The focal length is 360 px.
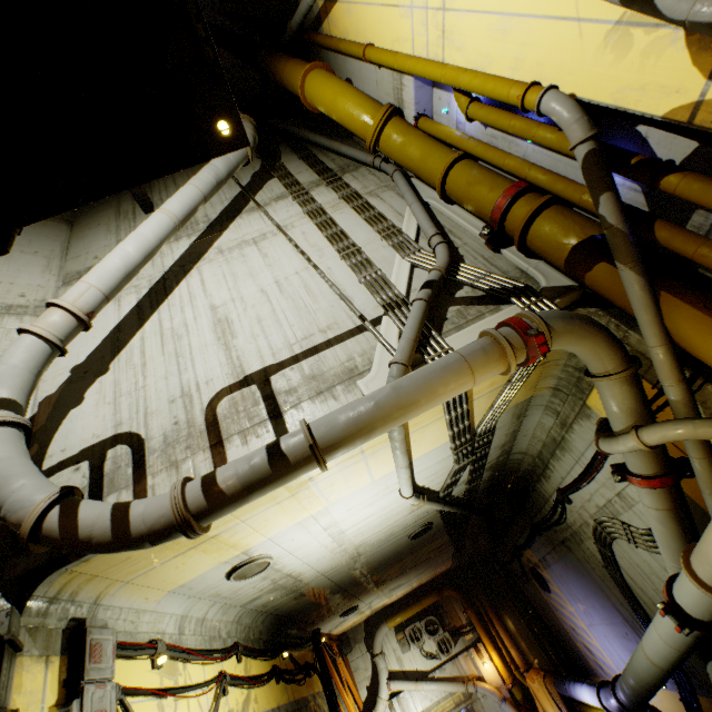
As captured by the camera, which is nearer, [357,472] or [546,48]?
[546,48]

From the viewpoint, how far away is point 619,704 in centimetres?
741

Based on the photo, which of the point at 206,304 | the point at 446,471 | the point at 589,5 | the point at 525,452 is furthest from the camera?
the point at 525,452

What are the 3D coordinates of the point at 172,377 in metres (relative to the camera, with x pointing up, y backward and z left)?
(-0.35, -5.66, 2.91)

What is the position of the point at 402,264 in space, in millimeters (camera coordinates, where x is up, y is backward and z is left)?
(1632, -6332, -821)

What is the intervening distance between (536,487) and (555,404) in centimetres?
359

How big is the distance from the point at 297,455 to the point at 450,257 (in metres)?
3.99

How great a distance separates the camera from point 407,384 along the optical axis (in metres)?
4.12

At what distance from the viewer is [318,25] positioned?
936 centimetres

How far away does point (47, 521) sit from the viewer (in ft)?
11.8

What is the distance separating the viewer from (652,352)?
4.24 meters

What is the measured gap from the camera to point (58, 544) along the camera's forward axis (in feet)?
11.8

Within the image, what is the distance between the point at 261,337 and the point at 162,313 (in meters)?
2.36

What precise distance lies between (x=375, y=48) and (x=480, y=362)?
6.70 m

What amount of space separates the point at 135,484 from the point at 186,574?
2204 mm

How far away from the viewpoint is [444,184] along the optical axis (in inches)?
269

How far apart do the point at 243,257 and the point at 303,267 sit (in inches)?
60.3

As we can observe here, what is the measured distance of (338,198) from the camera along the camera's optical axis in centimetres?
834

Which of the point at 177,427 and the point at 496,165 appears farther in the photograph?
the point at 496,165

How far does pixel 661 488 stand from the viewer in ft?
15.6

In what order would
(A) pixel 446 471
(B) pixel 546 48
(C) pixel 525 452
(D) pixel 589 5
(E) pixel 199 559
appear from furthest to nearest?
(C) pixel 525 452 > (A) pixel 446 471 > (E) pixel 199 559 > (B) pixel 546 48 > (D) pixel 589 5

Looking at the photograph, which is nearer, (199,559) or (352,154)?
(199,559)

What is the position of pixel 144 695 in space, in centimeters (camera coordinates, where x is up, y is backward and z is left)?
(-477, -500, 297)
